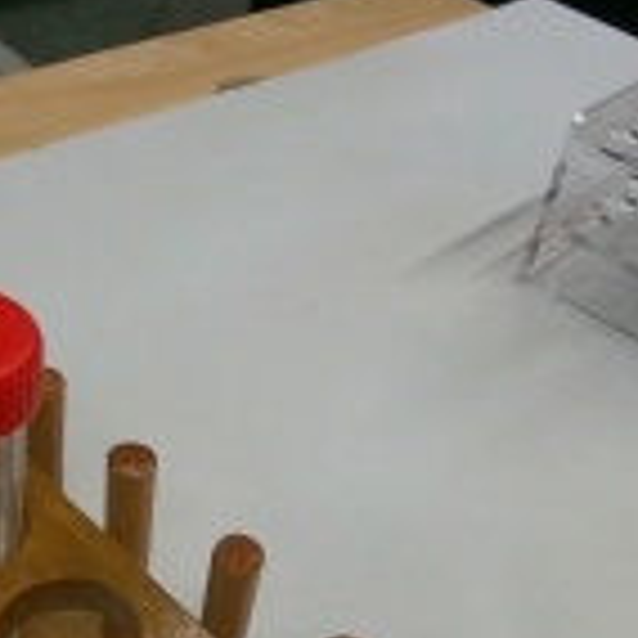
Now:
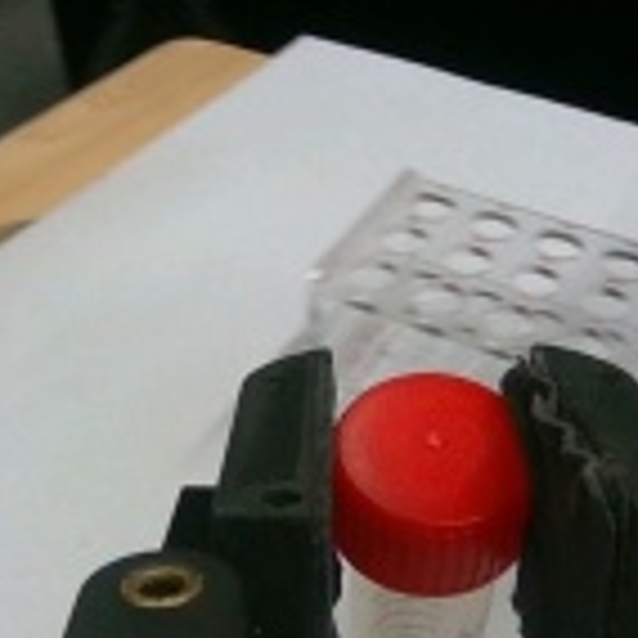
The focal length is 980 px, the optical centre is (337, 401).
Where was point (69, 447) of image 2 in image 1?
[304, 239]
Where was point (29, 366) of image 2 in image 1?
[272, 174]
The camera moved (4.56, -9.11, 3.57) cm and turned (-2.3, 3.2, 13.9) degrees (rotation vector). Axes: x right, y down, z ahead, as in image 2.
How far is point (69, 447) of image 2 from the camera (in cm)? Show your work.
In image 1: (304, 239)
Lens distortion: small
With the camera's turn undone = (304, 239) rotated by (2.3, -3.2, -13.9) degrees = (206, 217)
Disparity in y = 217 - 447 = -230 px
Pixels from centre = 217 - 401 = -184 px
Depth = (focal length × move down - pixels from centre × move ahead) / disparity = (980 × (-9.11) - (-184) × 3.57) / (-230) = (-8927.8 - (-656.88)) / (-230) = -8270.92 / (-230) = 36.0 cm
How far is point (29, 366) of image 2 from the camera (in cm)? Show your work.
In image 1: (272, 174)
Lens distortion: small
With the camera's turn undone = (272, 174) rotated by (2.3, -3.2, -13.9) degrees = (158, 160)
Disparity in y = 160 - 366 = -206 px
Pixels from centre = 160 - 401 = -241 px
Depth = (focal length × move down - pixels from centre × move ahead) / disparity = (980 × (-9.11) - (-241) × 3.57) / (-206) = (-8927.8 - (-860.37)) / (-206) = -8067.43 / (-206) = 39.2 cm
